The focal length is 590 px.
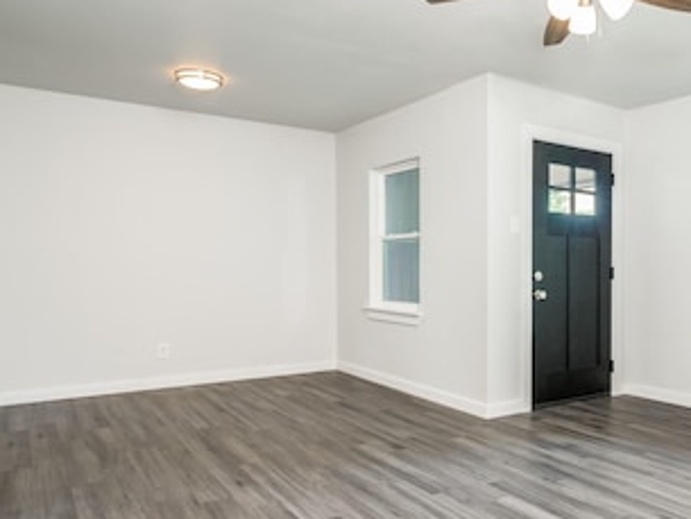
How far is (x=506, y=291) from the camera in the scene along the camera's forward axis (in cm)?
429

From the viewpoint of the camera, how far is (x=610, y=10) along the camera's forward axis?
2.17 meters

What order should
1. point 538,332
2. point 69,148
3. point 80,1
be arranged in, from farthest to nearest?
point 69,148
point 538,332
point 80,1

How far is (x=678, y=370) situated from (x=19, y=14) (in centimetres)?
508

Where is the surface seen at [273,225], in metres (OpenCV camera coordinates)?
(-0.65, -0.34, 6.37)

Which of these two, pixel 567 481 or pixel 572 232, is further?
pixel 572 232

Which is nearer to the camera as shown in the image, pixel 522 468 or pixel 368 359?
pixel 522 468

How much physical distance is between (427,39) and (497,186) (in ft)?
3.85

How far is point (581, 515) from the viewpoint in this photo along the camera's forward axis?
2445 mm

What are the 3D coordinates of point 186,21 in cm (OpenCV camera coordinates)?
(-86, -138, 382)

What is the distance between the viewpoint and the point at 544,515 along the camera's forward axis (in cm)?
248

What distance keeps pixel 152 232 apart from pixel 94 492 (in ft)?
9.96

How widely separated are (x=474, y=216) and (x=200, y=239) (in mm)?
2848

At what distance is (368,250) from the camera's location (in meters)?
5.96

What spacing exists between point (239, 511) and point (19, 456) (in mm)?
1774

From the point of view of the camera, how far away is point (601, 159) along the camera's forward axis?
4.75 m

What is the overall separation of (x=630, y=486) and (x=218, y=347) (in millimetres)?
4286

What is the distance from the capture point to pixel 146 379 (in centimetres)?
585

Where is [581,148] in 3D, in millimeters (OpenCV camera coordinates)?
(1989, -940, 4654)

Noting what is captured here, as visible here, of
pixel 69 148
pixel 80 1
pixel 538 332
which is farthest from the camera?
pixel 69 148

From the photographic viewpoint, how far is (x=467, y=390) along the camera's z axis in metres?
4.42

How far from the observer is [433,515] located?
8.53 feet
